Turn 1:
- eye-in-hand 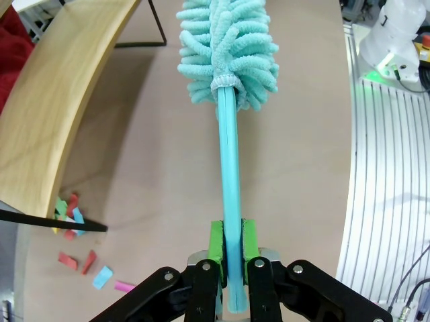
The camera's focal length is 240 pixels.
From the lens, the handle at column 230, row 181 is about 0.131 meters away.
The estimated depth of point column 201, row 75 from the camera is 0.137 meters.
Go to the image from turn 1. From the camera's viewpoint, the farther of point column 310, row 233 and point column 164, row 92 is point column 164, row 92.
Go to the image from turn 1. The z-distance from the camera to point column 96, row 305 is 0.351 meters.
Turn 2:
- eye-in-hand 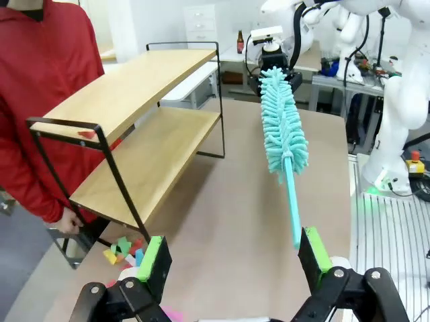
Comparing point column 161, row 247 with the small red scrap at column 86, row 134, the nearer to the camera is point column 161, row 247.
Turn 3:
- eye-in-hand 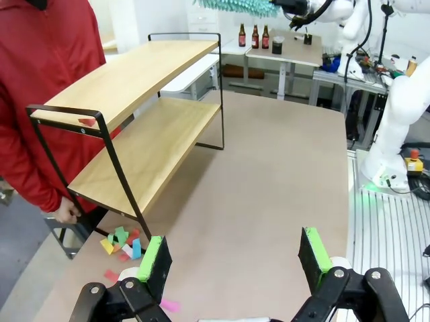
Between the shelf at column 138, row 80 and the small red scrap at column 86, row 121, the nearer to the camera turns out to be the small red scrap.
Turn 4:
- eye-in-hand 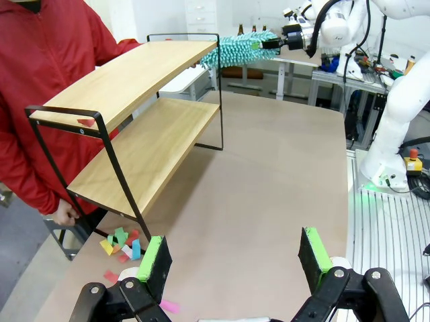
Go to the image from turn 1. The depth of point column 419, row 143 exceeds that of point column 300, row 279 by 0.422 meters.
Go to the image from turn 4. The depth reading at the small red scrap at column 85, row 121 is 0.282 meters.
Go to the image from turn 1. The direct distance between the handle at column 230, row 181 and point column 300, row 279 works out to 0.063 meters.
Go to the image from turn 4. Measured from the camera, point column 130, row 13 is 1.570 meters away.
